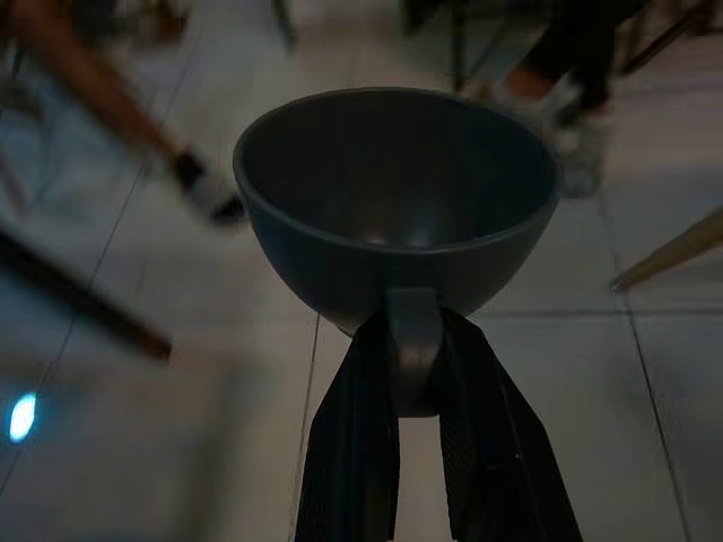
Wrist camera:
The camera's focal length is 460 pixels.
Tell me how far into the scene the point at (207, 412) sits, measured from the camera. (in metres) 0.82 metres
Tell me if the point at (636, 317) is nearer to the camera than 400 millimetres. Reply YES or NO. NO
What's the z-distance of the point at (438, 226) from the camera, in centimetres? 16 centimetres
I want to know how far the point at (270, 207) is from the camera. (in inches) 4 inches
